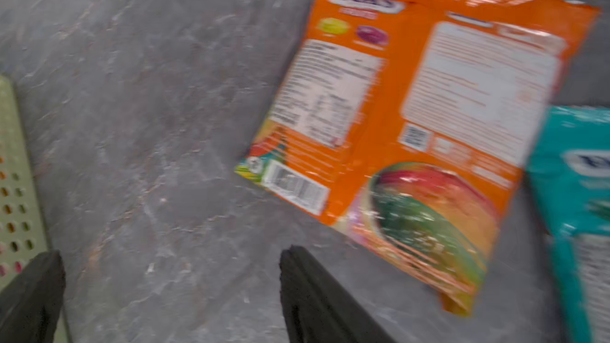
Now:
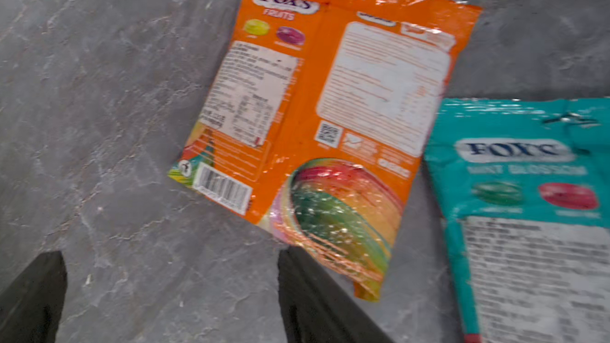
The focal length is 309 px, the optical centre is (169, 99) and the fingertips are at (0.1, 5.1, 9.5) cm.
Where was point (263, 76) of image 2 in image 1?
[341, 75]
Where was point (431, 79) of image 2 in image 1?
[536, 84]
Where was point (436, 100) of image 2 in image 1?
[542, 107]
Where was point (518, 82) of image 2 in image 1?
out of view
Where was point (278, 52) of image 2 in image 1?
[358, 51]
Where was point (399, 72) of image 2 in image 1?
[498, 76]
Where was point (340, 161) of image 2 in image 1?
[429, 166]
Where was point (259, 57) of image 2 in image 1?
[337, 56]
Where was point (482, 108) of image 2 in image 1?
[597, 118]
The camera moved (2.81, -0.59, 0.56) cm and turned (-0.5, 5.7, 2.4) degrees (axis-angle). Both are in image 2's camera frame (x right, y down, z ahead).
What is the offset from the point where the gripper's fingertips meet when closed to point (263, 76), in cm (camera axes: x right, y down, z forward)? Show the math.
In image 1: (341, 75)
Lens distortion: small
With the camera's turn undone = (341, 75) rotated by (0.5, -5.7, -2.4) degrees = (302, 67)
Shift in x = 302 - 263 = 39 px
Pixels from centre = 302 - 169 = 133 px
Depth = (focal length · move right - pixels from centre · move ahead) / shift = (309 · 2.81 - 133 · 0.56) / 39 = (868.29 - 74.48) / 39 = 793.81 / 39 = 20.4 cm
Right of the camera = (x - centre x) · depth / focal length = (263 - 169) · 20.4 / 309 = 6.2 cm
Down from the camera = (y - centre y) · depth / focal length = (76 - 99) · 20.4 / 309 = -1.5 cm
From the fingertips = (right, down, depth) - fingertips = (6.2, -1.5, 20.4) - (0.1, 5.1, 9.5) = (6.1, -6.6, 10.9) cm
Between the fingers? no
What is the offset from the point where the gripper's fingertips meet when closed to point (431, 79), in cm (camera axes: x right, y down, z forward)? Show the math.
In image 1: (536, 84)
Lens distortion: small
With the camera's turn undone = (536, 84) rotated by (0.5, -5.7, -2.4) degrees = (469, 70)
Shift in x = 469 - 431 = 38 px
Pixels from centre = 469 - 169 = 300 px
Depth = (focal length · move right - pixels from centre · move ahead) / shift = (309 · 2.81 - 300 · 0.56) / 38 = (868.29 - 168) / 38 = 700.29 / 38 = 18.4 cm
Right of the camera = (x - centre x) · depth / focal length = (431 - 169) · 18.4 / 309 = 15.6 cm
Down from the camera = (y - centre y) · depth / focal length = (79 - 99) · 18.4 / 309 = -1.2 cm
From the fingertips = (right, down, depth) - fingertips = (15.6, -1.2, 18.4) - (0.1, 5.1, 9.5) = (15.5, -6.3, 8.9) cm
Between the fingers? no
